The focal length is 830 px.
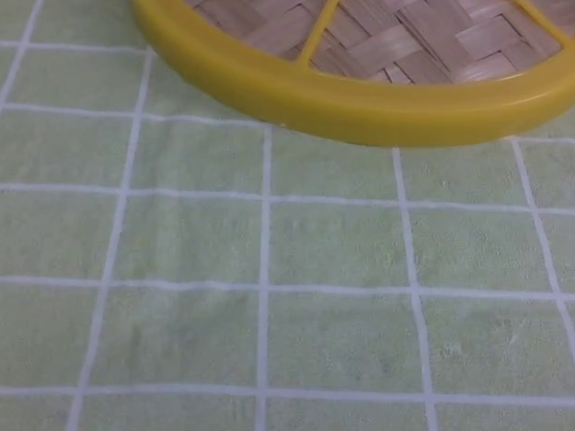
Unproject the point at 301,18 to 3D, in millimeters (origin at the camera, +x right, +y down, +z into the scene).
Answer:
(5, -74, 313)

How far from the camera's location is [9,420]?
0.218 metres

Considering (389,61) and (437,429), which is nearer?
(437,429)

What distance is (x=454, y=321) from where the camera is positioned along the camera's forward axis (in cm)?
24.9

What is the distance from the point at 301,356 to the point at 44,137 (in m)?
0.123

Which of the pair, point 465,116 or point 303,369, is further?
point 465,116

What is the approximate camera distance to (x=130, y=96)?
310 mm

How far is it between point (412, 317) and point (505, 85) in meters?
0.106

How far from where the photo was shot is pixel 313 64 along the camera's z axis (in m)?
0.301

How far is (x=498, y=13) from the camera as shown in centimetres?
32.4

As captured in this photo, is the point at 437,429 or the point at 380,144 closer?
the point at 437,429

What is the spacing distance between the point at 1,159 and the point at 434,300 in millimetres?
150

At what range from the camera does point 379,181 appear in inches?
11.37

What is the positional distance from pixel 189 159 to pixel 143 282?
5.6 cm

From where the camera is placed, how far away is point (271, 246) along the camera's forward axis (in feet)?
0.867

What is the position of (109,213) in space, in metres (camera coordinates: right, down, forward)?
(-0.056, -0.001, 0.269)

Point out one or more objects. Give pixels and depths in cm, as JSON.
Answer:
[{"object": "lid", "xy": [377, 17], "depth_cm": 31.4}]

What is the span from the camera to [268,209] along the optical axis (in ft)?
0.904
